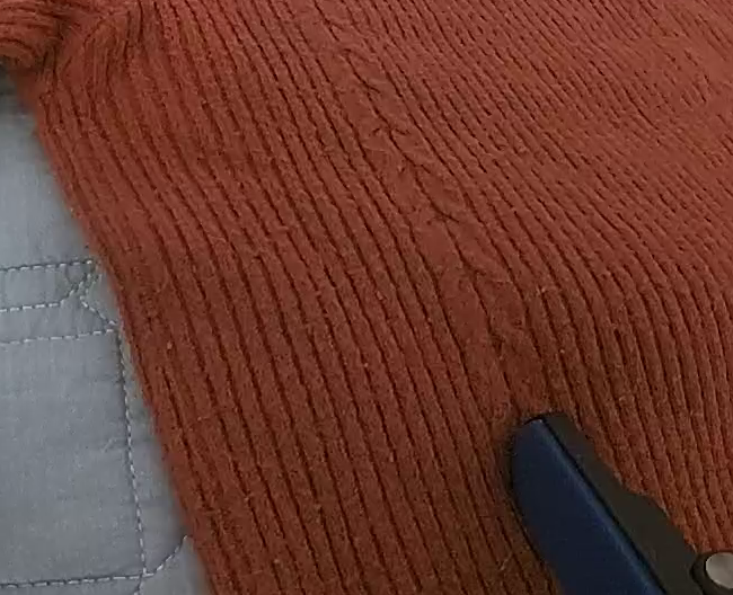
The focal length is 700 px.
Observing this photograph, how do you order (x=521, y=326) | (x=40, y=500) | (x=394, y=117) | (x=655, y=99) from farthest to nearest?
(x=655, y=99), (x=394, y=117), (x=521, y=326), (x=40, y=500)

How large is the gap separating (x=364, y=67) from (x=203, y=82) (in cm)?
3.7

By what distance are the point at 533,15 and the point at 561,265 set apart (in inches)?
3.39

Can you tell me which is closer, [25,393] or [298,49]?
[25,393]

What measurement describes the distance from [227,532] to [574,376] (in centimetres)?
6.5

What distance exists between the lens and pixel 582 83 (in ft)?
0.541

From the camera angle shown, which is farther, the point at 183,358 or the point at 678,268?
the point at 678,268

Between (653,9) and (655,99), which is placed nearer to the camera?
(655,99)

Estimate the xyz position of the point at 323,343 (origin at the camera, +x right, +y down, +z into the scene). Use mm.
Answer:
(-7, 8, 116)

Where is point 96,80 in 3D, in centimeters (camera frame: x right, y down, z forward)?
(-5.6, -4.5, 13.2)

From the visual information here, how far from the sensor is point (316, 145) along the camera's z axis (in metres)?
0.136

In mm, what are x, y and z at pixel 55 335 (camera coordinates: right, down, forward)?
(-55, 8, 116)

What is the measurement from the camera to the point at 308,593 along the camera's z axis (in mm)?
99

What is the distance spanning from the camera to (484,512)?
109 millimetres

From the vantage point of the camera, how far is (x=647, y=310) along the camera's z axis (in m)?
0.127

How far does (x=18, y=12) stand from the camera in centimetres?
11.9

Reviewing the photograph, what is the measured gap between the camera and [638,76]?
173 mm

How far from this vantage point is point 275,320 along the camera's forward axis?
11.7 centimetres

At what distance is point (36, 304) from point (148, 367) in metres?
0.028

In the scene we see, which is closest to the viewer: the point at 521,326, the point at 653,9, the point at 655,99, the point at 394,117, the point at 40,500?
the point at 40,500

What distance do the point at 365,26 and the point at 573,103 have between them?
0.177ft

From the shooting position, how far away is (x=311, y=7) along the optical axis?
0.159 metres

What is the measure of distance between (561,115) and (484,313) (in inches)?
2.38
